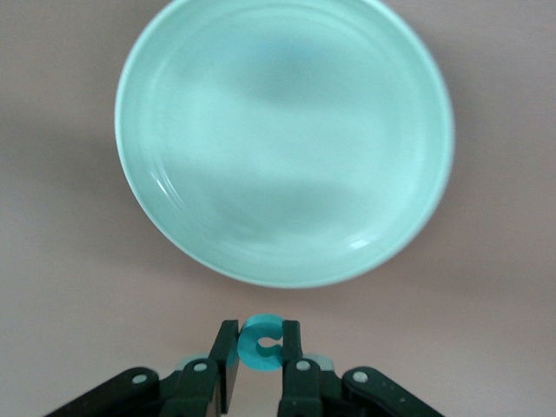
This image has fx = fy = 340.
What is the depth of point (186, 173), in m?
0.23
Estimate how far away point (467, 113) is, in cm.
20.2
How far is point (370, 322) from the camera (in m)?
0.31
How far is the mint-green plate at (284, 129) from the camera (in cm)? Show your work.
True size ~ 19.6 cm
Edge pixels: (117, 143), (453, 143)
Apparent size = 453 - 117 = 336 px
Depth = focal length * true size / apparent size = 340 * 19.6 / 336 = 19.8 cm
